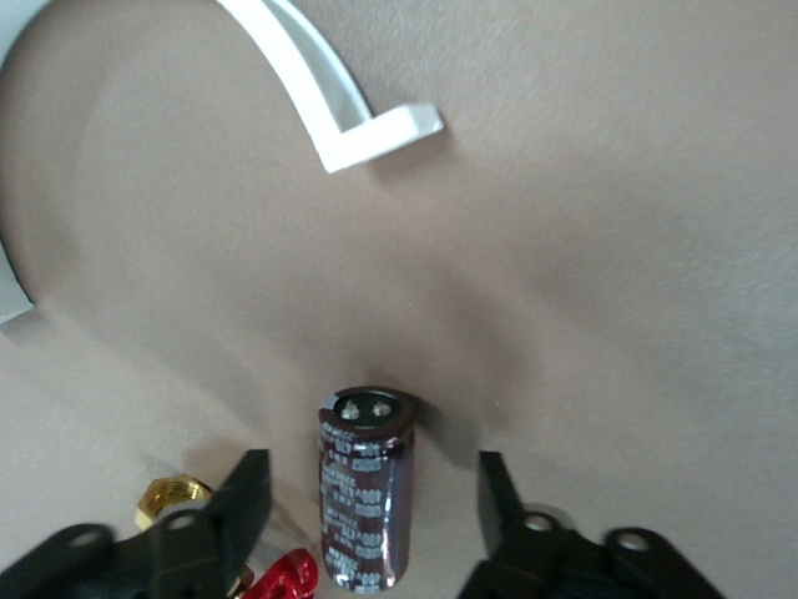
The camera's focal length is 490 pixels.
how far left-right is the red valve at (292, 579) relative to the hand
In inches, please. 1.1 in left
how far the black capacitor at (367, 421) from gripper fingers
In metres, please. 0.034 m
